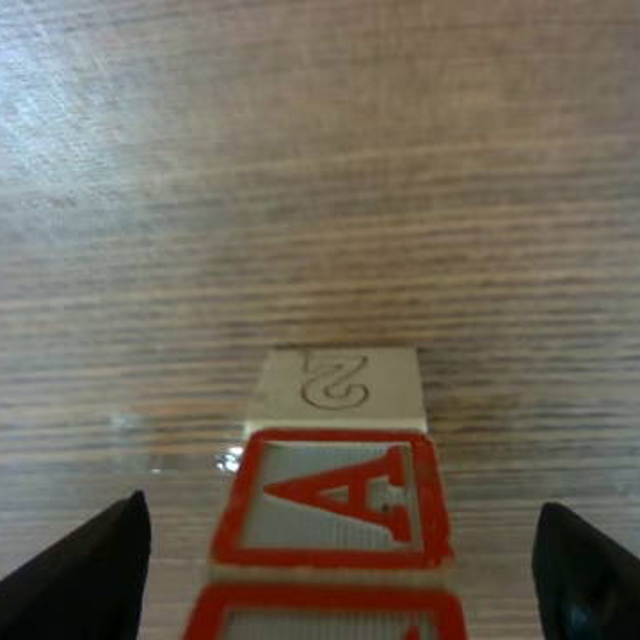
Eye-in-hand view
Q1. How should the TCP move, along its own three axes, to reach the block at pixel (326, 388), in cm? A rough figure will do.
A1. Estimate: 0 centimetres to the left, 1 centimetre up and 2 centimetres forward.

